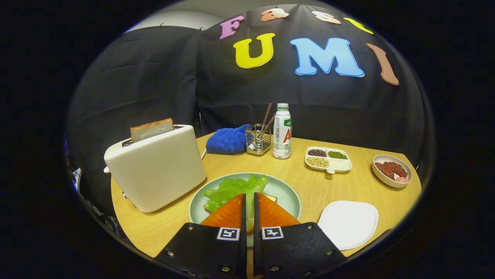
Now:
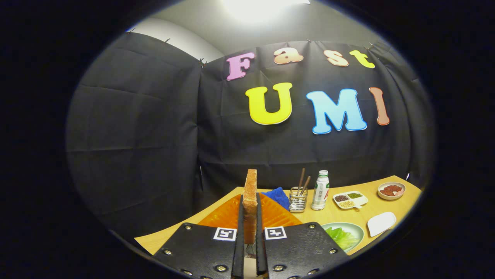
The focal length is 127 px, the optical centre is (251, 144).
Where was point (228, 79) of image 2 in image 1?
[220, 38]
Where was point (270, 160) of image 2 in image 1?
[253, 102]
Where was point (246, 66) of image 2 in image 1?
[236, 26]
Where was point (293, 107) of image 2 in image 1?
[275, 51]
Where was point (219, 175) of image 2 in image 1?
[212, 119]
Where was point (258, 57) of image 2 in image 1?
[247, 18]
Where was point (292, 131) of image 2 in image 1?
[275, 74]
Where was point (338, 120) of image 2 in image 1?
[326, 63]
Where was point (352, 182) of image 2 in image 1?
[345, 141]
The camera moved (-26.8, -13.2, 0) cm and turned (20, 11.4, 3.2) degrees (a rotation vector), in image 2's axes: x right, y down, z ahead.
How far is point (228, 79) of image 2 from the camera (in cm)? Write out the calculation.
Same point in image 1: (220, 38)
Lens distortion: too large to triangulate
Depth ≈ 88.1 cm
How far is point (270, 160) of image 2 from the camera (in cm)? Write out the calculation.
Same point in image 1: (253, 102)
Lens distortion: too large to triangulate
Depth ≈ 76.7 cm
